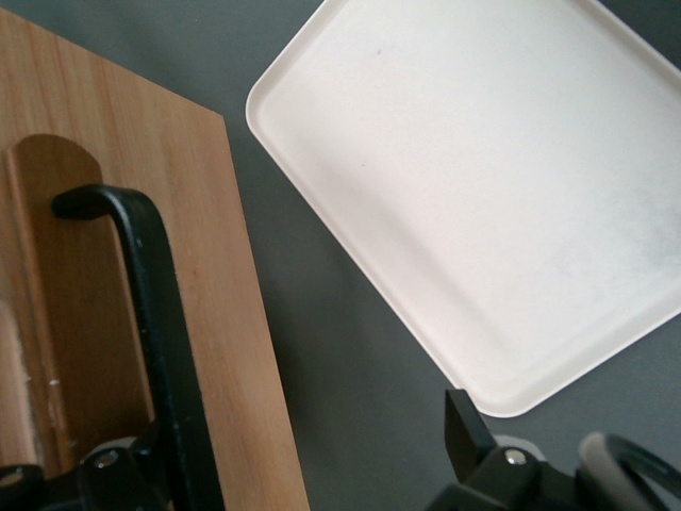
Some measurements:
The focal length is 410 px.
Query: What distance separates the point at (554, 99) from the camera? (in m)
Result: 0.315m.
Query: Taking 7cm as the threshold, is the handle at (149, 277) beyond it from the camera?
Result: Yes
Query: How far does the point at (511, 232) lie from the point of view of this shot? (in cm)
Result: 33.1cm, roughly.
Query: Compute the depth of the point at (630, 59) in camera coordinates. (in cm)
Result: Somewhere near 29.6cm.
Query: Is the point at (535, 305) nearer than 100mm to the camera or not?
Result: No
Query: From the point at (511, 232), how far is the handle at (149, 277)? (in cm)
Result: It's about 28.6cm.
